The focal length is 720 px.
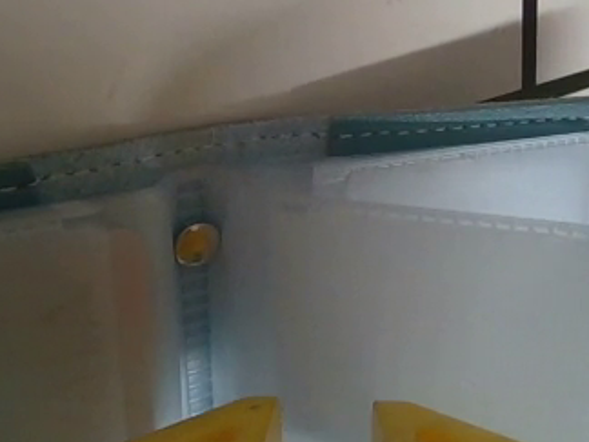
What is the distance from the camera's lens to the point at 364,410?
0.312 feet

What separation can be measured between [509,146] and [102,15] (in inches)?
2.28

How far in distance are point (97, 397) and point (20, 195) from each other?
1.10 inches

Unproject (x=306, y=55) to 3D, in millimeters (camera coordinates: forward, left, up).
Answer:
(105, -2, 24)

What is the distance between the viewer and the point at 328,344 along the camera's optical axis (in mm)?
92

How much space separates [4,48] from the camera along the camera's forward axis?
83 mm

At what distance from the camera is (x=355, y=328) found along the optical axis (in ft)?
0.30

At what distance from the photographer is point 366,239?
0.283ft

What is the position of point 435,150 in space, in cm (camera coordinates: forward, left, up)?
(10.0, -2.0, 1.0)

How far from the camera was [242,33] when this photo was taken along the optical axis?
9.8 centimetres

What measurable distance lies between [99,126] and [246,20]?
2.5 cm

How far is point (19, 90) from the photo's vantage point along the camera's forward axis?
0.281 ft

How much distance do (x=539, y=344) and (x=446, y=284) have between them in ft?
0.05

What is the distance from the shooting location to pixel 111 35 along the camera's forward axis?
0.09 m

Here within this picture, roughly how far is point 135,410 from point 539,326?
0.05 m

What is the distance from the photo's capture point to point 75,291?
0.09 meters

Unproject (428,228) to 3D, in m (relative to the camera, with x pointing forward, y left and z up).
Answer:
(0.086, -0.016, -0.001)

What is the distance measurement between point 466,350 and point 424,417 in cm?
1.2
